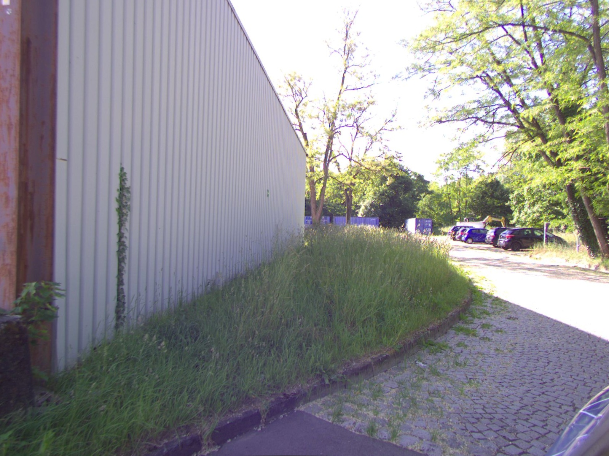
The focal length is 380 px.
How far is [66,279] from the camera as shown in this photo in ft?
10.4

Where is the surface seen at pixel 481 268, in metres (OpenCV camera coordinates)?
(6.65, 1.48, 14.57)

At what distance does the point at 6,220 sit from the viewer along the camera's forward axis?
2.69 metres

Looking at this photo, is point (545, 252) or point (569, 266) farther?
point (545, 252)

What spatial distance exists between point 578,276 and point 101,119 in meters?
14.2

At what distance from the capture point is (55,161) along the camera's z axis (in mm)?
2997

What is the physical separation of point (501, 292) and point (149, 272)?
322 inches

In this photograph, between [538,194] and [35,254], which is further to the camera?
[538,194]

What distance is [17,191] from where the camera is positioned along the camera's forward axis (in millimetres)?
2742

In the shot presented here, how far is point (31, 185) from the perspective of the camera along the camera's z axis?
9.50 feet

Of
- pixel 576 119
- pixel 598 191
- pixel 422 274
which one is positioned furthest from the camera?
pixel 598 191

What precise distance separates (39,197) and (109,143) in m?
0.91

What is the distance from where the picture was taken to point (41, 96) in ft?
9.70

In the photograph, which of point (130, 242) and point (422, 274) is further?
point (422, 274)

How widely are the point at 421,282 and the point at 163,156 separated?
514cm

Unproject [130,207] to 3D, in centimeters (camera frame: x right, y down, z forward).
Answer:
(-190, -22, 403)

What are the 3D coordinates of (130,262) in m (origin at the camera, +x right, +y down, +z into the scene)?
(-1.92, 0.36, 4.11)

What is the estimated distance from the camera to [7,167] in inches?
105

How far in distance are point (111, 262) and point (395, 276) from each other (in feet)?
14.2

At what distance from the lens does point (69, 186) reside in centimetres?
320

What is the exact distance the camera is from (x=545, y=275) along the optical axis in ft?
40.8

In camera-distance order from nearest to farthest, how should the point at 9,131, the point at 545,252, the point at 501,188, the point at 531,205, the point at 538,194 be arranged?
the point at 9,131
the point at 545,252
the point at 538,194
the point at 531,205
the point at 501,188

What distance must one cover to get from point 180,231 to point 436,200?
75.3m
